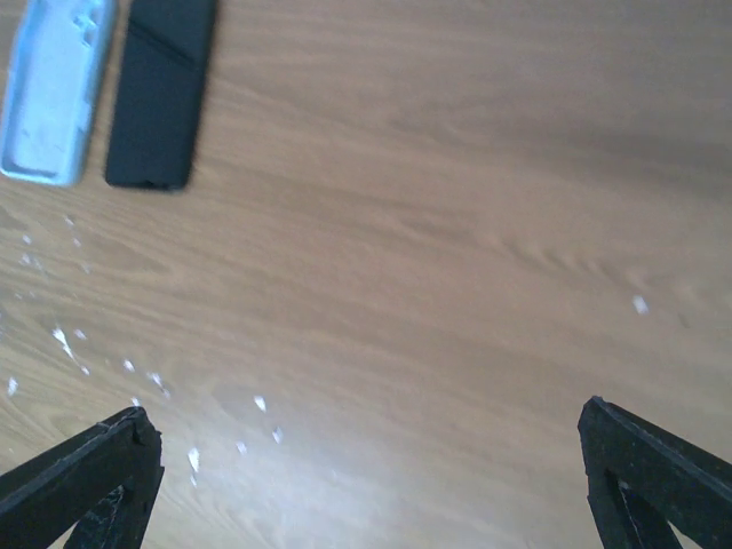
**So how far away from us is the case located at (168,31) in this picture? Answer in a sentence.**
That's 31.5 centimetres.

**In the wrist cam, what up/down offset separates the end effector's pointing axis from the case located at (168,31)? Tell me briefly.**
Target offset 8.9 centimetres up.

**Is the case located at (168,31) on the left or right of the gripper as seen in the photo? Tell me briefly.**
Easy: left.

